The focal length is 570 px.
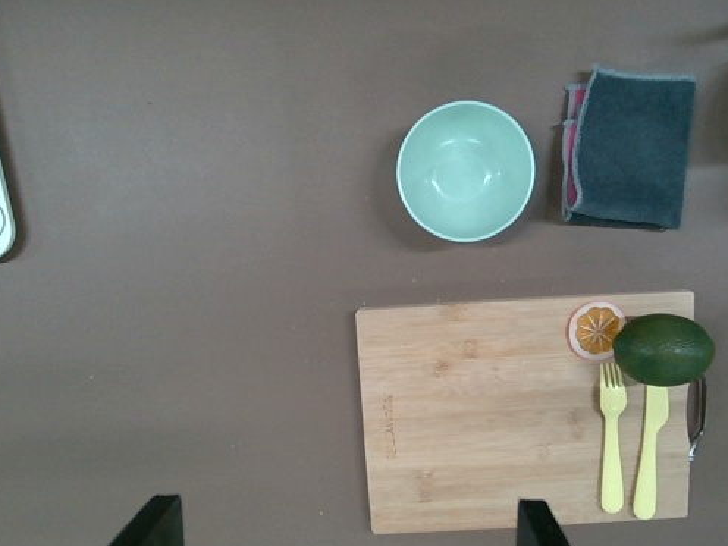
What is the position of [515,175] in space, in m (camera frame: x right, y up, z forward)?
(0.136, 0.087, 0.506)

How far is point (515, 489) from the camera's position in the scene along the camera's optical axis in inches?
22.01

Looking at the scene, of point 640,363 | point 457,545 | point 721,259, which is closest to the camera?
point 640,363

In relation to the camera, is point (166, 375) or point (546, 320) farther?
point (166, 375)

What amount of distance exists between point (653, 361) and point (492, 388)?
0.149m

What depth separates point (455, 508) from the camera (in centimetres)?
56.5

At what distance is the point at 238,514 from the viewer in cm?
59.7

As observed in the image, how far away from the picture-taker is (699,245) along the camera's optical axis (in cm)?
53.7

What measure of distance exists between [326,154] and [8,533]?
0.533 m

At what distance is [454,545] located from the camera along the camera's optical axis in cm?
58.4

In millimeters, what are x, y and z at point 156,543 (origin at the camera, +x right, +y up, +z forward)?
(-49, -64, 132)

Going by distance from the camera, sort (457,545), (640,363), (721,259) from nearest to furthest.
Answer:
(640,363), (721,259), (457,545)

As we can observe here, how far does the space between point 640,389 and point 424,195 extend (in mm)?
284

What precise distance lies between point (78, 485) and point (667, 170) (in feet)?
2.211

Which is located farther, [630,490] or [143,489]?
[143,489]

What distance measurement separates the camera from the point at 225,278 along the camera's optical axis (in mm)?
573

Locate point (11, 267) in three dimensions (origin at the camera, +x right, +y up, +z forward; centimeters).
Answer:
(-35.5, 0.5, 58.7)

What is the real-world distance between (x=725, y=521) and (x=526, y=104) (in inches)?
18.84

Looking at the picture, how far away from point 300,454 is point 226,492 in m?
0.091

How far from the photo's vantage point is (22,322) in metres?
0.591

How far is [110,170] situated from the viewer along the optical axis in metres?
0.570

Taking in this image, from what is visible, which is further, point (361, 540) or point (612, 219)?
point (361, 540)

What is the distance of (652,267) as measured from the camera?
1.778ft
